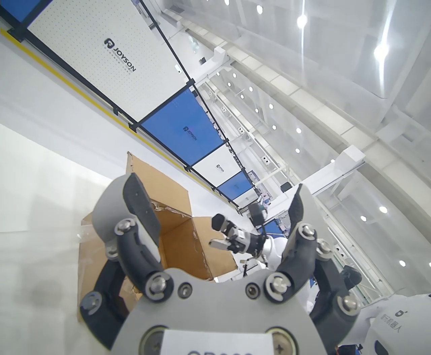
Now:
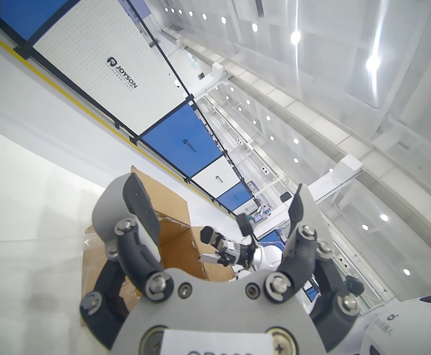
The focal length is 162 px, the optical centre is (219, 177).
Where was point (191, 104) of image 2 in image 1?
[192, 89]
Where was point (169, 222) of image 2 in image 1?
[169, 213]
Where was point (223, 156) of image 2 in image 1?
[224, 144]
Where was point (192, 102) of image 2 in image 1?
[193, 88]
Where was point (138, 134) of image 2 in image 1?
[137, 121]
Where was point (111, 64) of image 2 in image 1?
[109, 46]
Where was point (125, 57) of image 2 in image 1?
[123, 38]
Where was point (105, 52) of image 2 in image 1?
[102, 33]
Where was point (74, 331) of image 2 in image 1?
[71, 327]
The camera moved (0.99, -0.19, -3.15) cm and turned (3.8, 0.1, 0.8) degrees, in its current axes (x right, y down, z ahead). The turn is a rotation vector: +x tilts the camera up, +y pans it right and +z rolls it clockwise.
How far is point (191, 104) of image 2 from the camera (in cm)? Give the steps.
In image 1: (192, 89)
Lens distortion: small
Without the rotation = (192, 89) rotated by (-3.8, -0.1, -0.8) degrees = (191, 103)
Shift in y = 103 - 104 = -1 px, too small to triangulate
Estimated depth ≈ 251.1 cm
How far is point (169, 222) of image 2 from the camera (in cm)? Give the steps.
In image 1: (169, 213)
Lens distortion: small
Without the rotation = (169, 213) rotated by (-3.8, -0.1, -0.8) degrees = (168, 225)
Shift in y = 225 - 222 = 3 px, too small to triangulate
Estimated depth ≈ 56.2 cm
